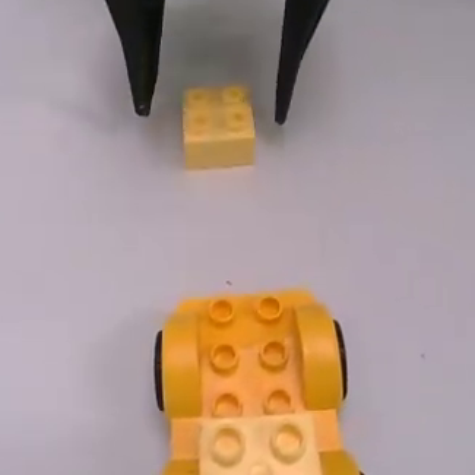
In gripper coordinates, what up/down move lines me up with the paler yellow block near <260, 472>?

The gripper should go 6.1 cm down.

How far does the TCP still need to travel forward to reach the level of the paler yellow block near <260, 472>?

Close to 3.0 cm.

